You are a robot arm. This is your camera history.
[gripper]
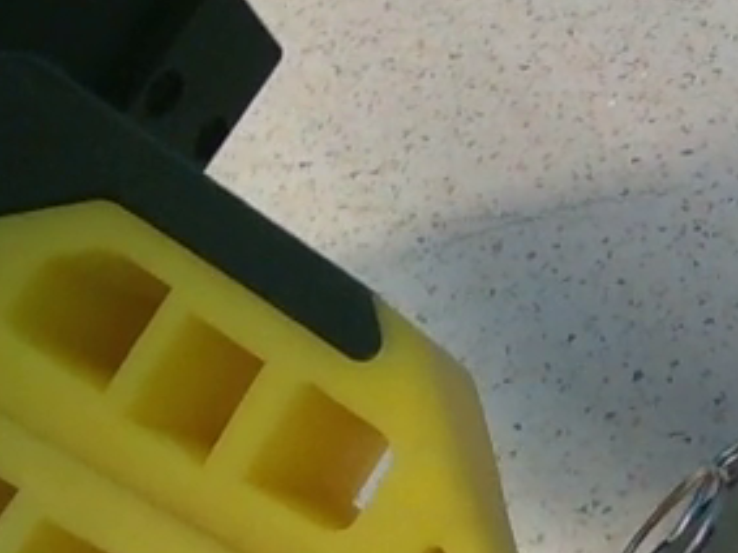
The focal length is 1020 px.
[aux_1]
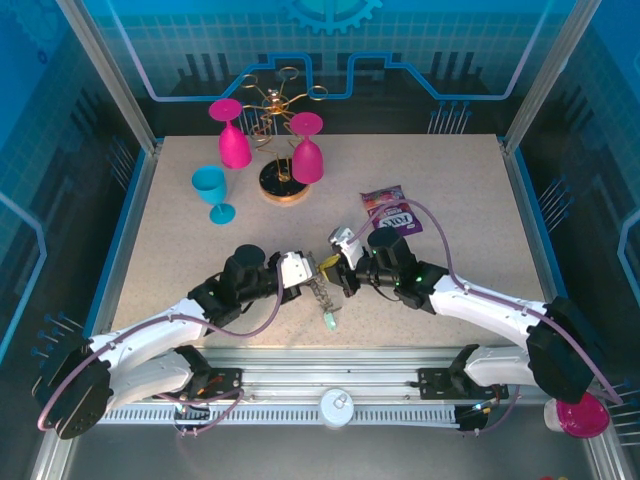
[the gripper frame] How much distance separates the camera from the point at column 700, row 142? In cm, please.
35.9

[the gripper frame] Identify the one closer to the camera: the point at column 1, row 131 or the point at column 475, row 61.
point at column 1, row 131

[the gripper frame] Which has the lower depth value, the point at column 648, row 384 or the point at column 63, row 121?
point at column 63, row 121

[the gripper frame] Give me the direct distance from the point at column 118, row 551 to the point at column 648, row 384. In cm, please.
23.6

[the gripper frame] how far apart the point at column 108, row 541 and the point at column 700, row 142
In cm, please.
31.2

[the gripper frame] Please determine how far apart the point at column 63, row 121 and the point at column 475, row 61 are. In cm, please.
36.3

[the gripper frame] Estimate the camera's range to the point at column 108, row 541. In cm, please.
8.9

